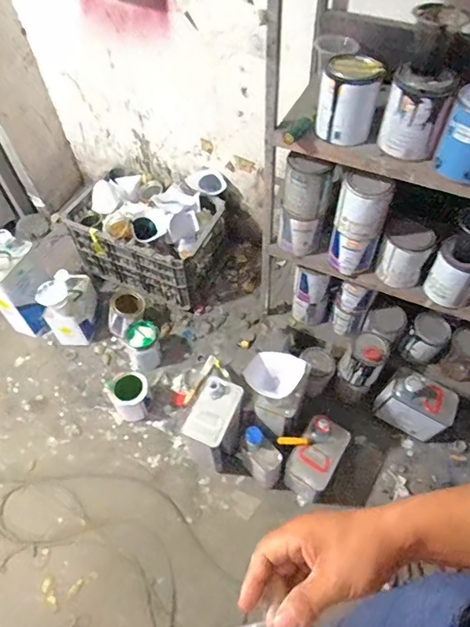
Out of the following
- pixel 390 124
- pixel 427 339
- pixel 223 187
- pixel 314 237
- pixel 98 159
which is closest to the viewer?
pixel 390 124

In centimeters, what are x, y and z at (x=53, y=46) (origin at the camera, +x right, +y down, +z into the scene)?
(-61.2, -90.2, 145.4)

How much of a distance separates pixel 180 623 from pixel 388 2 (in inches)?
57.32

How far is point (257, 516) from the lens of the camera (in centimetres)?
125.5

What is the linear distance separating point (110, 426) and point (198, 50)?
1126mm

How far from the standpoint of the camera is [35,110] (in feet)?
5.331

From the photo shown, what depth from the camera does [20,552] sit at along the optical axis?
1.207 m

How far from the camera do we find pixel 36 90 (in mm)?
1597

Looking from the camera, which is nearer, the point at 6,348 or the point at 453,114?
the point at 453,114

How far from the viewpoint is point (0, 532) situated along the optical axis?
4.081 ft

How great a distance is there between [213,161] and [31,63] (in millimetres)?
730

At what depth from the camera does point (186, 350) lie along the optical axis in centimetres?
153.7

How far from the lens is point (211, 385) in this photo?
1.156 m

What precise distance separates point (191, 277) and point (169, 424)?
477mm

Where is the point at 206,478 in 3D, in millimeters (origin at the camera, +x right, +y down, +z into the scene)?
(-81, 478, 1335)

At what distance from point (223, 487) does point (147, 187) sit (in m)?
1.069

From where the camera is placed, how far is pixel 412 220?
92.7 centimetres

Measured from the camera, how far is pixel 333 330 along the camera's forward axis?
55.36 inches

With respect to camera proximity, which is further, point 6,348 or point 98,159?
point 98,159

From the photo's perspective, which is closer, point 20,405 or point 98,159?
point 20,405

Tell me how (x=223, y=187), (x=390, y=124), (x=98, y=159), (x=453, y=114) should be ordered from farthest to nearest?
1. (x=98, y=159)
2. (x=223, y=187)
3. (x=390, y=124)
4. (x=453, y=114)

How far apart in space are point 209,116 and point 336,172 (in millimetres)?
662

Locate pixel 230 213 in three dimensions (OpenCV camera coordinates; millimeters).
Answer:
(-17, -389, 1699)
